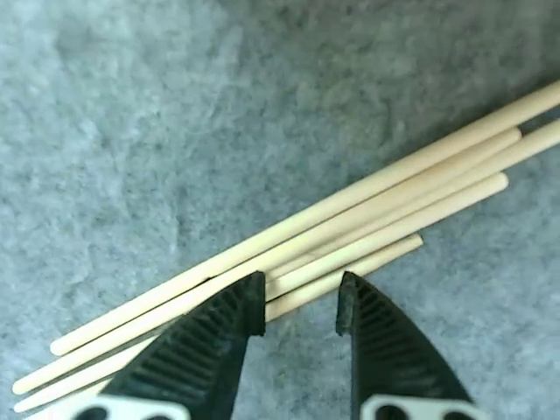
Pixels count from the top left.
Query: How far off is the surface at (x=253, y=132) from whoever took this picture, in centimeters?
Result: Roughly 11.3 centimeters.
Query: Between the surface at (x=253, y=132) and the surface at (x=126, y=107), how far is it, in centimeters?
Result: Around 3.7 centimeters.
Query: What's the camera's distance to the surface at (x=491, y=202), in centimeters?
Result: I'd say 11.5 centimeters.
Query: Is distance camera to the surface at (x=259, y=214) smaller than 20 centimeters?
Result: yes
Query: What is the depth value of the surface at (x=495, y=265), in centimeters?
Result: About 12.2 centimeters from the camera.
